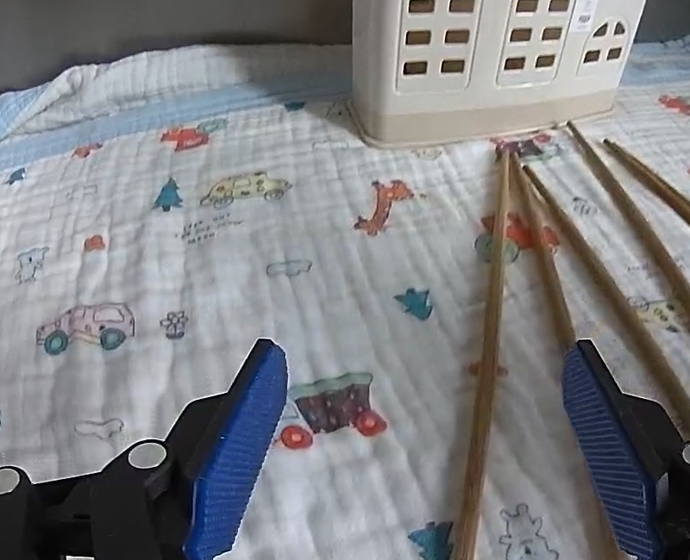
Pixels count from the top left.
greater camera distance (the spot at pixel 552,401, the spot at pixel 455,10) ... The spot at pixel 455,10.
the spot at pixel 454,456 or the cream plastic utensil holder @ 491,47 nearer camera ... The spot at pixel 454,456.
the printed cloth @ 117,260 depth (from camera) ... 25.5 centimetres.
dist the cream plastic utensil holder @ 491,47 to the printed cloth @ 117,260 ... 23.2 centimetres.
